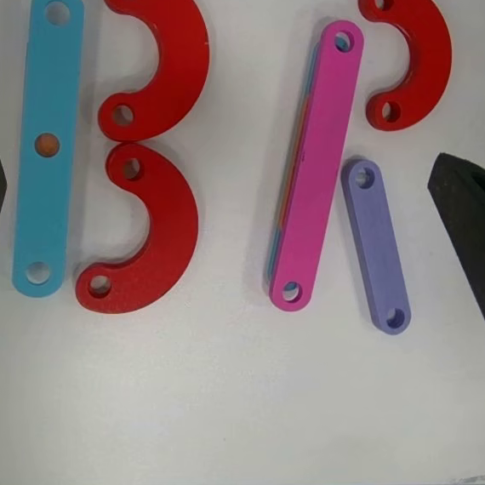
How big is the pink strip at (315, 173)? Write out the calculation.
Physical size: about 13.1 cm
Edges: (288, 311), (346, 21)
Size in pixels = sqrt((346 - 288)^2 + (311 - 21)^2) = 296 px
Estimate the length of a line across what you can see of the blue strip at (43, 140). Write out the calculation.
Physical size: about 2.0 cm
Edges: (21, 139), (74, 143)
Size in pixels = sqrt((74 - 21)^2 + (143 - 139)^2) = 53 px
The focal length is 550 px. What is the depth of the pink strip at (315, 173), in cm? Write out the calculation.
Depth = focal length * physical size / size in pixels = 550 * 13.1 / 296 = 24.3 cm
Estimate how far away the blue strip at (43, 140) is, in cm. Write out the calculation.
Depth = focal length * physical size / size in pixels = 550 * 2.0 / 53 = 20.8 cm
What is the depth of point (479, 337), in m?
0.287
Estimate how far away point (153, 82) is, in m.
0.225
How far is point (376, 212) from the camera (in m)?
0.256
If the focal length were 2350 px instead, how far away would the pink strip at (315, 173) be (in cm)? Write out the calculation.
Depth = focal length * physical size / size in pixels = 2350 * 13.1 / 296 = 104.0 cm
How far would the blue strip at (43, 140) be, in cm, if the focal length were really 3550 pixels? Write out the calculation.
Depth = focal length * physical size / size in pixels = 3550 * 2.0 / 53 = 134.0 cm
